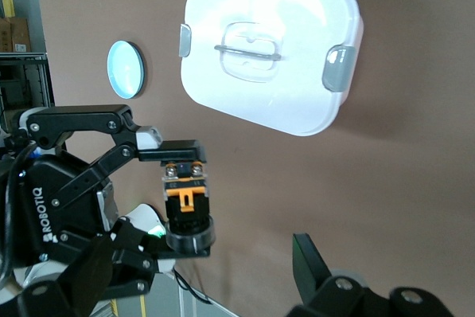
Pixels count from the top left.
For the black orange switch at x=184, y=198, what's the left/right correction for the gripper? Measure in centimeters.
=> Left 1.2cm
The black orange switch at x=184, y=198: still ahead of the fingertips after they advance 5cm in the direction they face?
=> No
